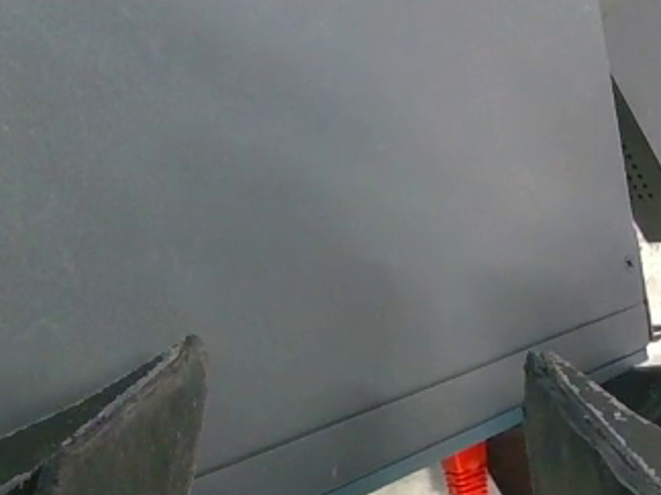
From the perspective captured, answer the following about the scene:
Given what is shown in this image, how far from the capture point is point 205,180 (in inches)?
7.01

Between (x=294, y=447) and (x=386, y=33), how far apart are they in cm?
10.7

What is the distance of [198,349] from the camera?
0.155 m

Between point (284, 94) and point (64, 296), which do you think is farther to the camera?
point (284, 94)

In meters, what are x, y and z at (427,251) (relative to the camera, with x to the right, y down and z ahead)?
(0.026, 0.001, 0.212)

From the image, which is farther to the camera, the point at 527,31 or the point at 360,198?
the point at 527,31

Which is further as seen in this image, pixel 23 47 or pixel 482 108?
pixel 482 108

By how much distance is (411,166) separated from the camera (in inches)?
8.30

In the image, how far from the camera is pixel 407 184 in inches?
8.27

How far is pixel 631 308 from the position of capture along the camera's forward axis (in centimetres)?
25.8

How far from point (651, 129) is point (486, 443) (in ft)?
0.473

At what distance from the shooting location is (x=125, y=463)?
0.108 m

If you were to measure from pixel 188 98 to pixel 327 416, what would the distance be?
0.263 ft

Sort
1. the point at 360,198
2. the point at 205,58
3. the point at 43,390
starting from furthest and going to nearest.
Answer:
the point at 360,198, the point at 205,58, the point at 43,390

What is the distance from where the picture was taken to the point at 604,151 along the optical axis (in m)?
0.256

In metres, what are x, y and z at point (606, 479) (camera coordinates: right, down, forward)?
(0.033, 0.028, 0.092)

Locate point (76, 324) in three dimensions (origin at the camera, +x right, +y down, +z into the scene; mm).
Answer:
(-50, 15, 162)

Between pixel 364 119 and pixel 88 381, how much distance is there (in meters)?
0.092

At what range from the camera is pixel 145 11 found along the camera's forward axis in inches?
6.85

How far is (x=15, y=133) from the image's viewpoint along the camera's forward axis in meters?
0.158

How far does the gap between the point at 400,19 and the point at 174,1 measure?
63mm

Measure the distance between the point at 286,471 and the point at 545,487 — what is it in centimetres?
7.3

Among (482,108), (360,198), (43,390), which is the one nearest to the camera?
(43,390)
